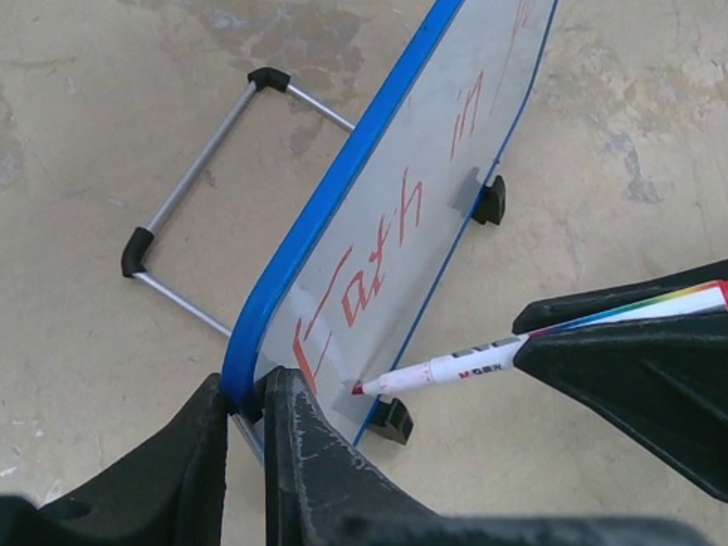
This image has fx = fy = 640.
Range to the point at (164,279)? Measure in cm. approximately 32.2 centimetres
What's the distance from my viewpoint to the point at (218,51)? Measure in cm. approximately 37.3 centimetres
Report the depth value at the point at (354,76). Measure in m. approximately 0.403 metres
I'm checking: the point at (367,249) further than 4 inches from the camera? yes
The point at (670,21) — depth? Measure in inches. approximately 21.0 inches
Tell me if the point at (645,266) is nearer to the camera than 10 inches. no
